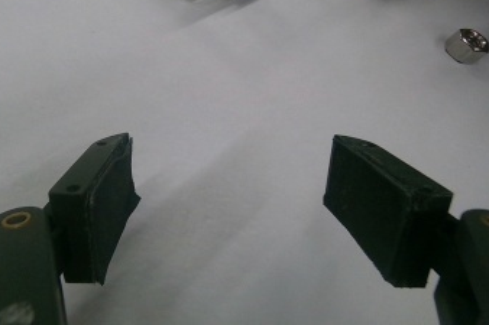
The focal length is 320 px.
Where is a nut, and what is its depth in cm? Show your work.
Position in the image: (468, 46)
Edges: (454, 33), (479, 58)
Apparent size = √((479 − 454)² + (58 − 33)²) = 35 px
True size ≈ 2.3 cm
Depth = focal length × true size / apparent size = 320 × 2.3 / 35 = 21.0 cm
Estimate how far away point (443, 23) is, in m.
0.228
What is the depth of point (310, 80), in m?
0.173
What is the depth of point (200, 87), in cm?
15.4
